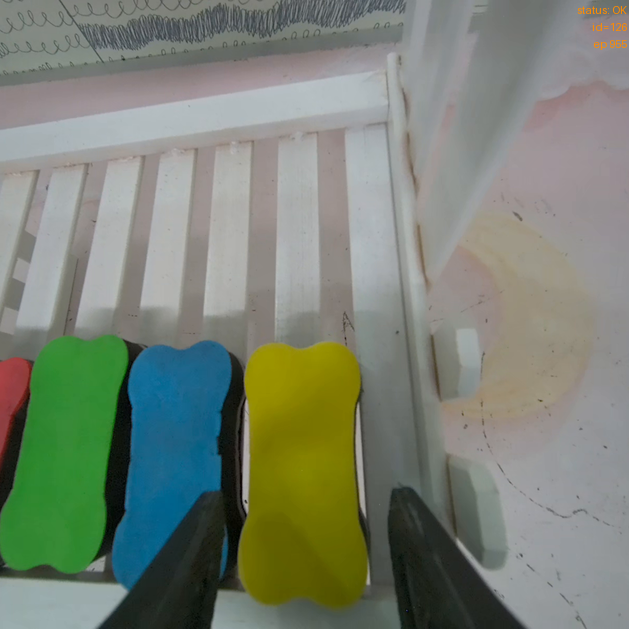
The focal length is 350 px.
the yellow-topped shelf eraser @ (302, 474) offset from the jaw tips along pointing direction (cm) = 1.2
